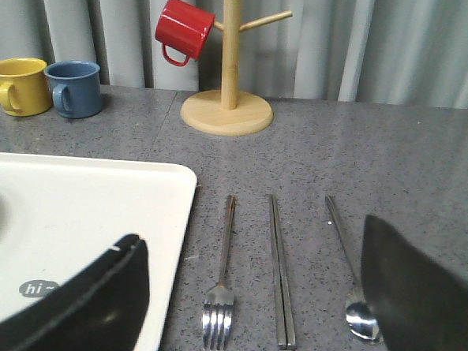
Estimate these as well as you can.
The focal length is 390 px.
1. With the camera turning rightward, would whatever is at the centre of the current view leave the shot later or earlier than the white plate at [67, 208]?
later
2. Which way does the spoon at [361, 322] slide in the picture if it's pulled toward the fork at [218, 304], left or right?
left
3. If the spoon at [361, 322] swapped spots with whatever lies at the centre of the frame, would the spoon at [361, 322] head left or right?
left
